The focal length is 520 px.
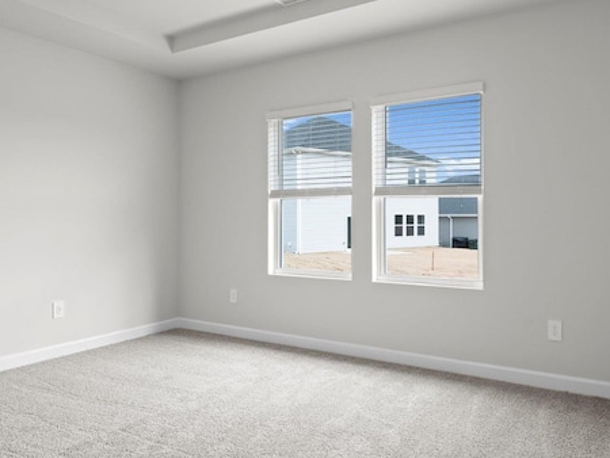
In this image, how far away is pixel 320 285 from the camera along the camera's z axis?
4379 mm

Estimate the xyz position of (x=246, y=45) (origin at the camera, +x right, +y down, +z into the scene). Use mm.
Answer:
(-468, -1469, 4174)

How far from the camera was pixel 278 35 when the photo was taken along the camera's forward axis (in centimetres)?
395

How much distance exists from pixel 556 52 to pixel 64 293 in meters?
4.04

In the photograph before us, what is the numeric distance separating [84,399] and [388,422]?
184 cm

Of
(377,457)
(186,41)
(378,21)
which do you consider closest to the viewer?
(377,457)

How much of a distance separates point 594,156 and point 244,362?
282cm

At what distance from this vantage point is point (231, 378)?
12.0ft

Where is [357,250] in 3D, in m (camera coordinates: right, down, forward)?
(0.42, 0.17, 4.18)

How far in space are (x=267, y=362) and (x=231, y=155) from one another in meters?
1.95

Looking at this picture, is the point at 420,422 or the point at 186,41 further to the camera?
the point at 186,41

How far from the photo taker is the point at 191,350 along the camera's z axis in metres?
4.42

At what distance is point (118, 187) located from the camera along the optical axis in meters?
4.72

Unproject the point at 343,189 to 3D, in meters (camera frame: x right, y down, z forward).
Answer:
(0.32, -0.33, 4.28)

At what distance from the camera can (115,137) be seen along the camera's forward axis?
4674mm

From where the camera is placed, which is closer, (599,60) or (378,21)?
(599,60)

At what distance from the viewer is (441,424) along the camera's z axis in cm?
281

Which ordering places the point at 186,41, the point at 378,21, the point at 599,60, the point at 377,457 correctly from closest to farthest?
the point at 377,457 < the point at 599,60 < the point at 378,21 < the point at 186,41

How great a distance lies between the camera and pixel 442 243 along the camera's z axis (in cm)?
385

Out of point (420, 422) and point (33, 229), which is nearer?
point (420, 422)

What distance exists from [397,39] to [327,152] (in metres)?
1.07

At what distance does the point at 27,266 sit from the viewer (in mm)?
4087

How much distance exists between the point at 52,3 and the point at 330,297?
2.91 m
